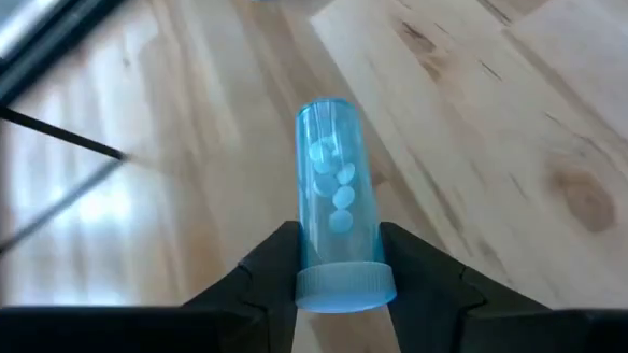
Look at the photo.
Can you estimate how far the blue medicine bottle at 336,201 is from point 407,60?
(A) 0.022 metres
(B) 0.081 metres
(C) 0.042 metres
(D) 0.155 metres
D
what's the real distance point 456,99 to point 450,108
0.006 metres
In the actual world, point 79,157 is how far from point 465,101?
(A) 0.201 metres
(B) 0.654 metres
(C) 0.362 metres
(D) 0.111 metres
C
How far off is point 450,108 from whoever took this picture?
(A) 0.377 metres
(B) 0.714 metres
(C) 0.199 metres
C
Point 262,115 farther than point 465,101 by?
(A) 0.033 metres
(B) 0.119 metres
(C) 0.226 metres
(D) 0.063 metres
D
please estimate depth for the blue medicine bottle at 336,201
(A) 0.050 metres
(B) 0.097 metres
B
